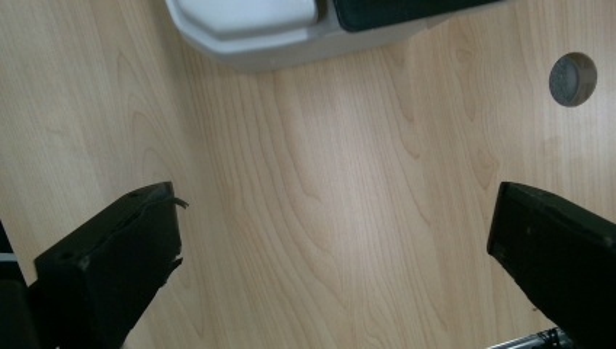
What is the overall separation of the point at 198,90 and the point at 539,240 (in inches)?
9.67

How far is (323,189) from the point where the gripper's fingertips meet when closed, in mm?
167

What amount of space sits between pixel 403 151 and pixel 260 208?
0.136 m

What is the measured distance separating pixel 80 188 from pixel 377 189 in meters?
0.249

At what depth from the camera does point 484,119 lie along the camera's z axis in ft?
0.946

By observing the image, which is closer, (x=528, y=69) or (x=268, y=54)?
(x=268, y=54)

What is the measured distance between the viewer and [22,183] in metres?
0.249

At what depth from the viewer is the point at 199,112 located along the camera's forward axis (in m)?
0.258

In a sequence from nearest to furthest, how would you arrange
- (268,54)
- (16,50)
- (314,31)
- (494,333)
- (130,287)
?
1. (130,287)
2. (314,31)
3. (268,54)
4. (16,50)
5. (494,333)

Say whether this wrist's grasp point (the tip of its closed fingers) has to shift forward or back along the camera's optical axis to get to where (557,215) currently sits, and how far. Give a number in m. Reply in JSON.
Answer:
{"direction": "back", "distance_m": 0.044}

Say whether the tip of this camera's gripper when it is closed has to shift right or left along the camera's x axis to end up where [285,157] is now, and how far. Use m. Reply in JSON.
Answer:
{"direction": "left", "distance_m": 0.028}

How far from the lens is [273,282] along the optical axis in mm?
286

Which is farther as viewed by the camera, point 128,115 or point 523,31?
point 523,31

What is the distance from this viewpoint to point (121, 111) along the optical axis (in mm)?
250

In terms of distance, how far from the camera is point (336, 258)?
11.43 inches

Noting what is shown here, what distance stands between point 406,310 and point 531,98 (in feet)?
0.763

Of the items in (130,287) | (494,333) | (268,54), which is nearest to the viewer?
(130,287)

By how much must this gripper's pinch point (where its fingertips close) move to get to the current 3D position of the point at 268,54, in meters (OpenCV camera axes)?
(-0.028, -0.066, 0.044)

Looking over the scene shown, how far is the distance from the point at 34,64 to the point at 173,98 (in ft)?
0.340

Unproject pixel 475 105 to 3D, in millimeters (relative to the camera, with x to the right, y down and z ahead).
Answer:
(153, -62, 285)

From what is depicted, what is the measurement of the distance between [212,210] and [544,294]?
240 millimetres

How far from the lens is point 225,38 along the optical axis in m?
0.124

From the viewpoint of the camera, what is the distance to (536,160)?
0.301m

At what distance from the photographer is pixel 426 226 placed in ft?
0.974

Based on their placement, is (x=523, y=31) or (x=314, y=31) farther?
(x=523, y=31)

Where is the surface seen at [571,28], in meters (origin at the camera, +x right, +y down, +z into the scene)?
(0.241, -0.133, 0.286)

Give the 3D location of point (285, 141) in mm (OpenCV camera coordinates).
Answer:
(-19, -27, 269)
